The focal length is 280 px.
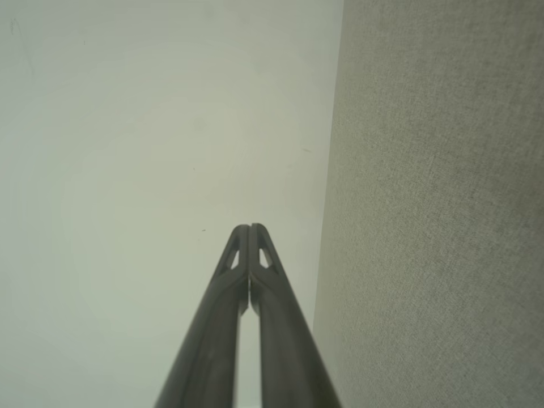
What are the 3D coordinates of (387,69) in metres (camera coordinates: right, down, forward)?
(0.097, -0.112, 0.244)

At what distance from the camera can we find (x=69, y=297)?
0.618 m

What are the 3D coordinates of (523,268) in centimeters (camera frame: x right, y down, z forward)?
(11.9, 3.1, 13.0)

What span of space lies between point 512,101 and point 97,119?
23.78 inches

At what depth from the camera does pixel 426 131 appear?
0.195m

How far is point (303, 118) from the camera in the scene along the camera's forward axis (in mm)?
564

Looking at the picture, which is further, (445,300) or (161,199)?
(161,199)

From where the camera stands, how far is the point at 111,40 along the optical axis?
49.6cm

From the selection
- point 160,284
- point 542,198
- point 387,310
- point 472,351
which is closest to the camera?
point 542,198

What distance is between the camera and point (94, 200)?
56.8 centimetres

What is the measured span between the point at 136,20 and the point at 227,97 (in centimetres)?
19.9

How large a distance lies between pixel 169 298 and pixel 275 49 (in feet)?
1.908

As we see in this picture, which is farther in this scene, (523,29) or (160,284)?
(160,284)

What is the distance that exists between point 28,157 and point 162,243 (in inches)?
12.18

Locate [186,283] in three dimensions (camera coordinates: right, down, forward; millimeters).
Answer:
(-201, 186, 634)

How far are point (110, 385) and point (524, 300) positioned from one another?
0.928 meters

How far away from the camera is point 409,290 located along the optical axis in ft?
0.699

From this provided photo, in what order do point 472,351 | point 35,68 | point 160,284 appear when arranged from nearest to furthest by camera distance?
1. point 472,351
2. point 35,68
3. point 160,284

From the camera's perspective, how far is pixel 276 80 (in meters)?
0.544

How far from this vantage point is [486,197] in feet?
0.492

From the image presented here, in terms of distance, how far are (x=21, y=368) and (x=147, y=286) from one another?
0.443 metres

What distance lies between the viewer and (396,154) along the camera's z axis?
0.755 feet
